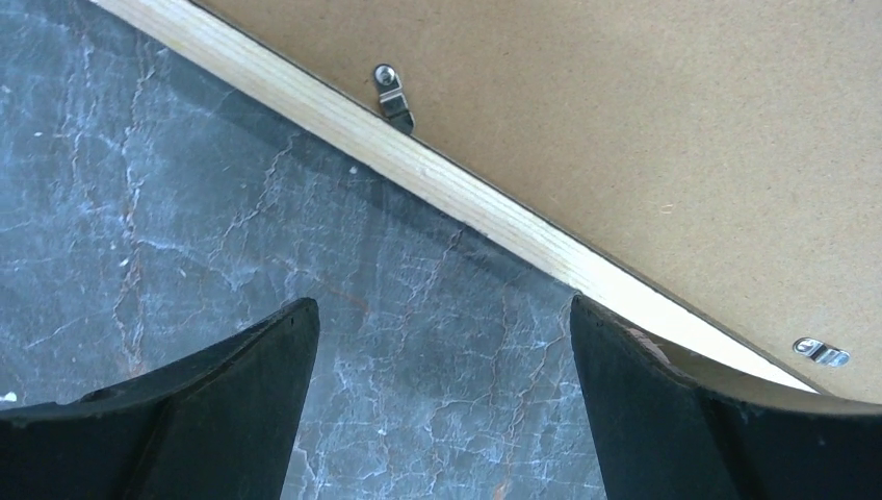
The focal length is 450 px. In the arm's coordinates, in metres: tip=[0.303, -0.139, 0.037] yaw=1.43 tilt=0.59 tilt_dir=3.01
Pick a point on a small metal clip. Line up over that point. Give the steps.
Small metal clip: pixel (393, 103)
Where the gripper would land: (443, 278)
Error right in the picture ≈ -0.015 m
Error up in the picture ≈ 0.065 m
Picture right, in the arm's axes = (cos(yaw), sin(yaw)) = (cos(1.43), sin(1.43)) = (0.140, 0.990)
Picture up, in the arm's axes = (-sin(yaw), cos(yaw)) = (-0.990, 0.140)
Move = error right × picture right + error up × picture up = -0.015 × (0.140, 0.990) + 0.065 × (-0.990, 0.140) = (-0.066, -0.006) m
Goal = tip + move = (0.303, -0.139) + (-0.066, -0.006) = (0.237, -0.145) m
Distance to move = √((-0.066)² + (-0.006)²) = 0.066 m
Lined up before moving (within 0.02 m)? 0.066 ≥ 0.02, so no
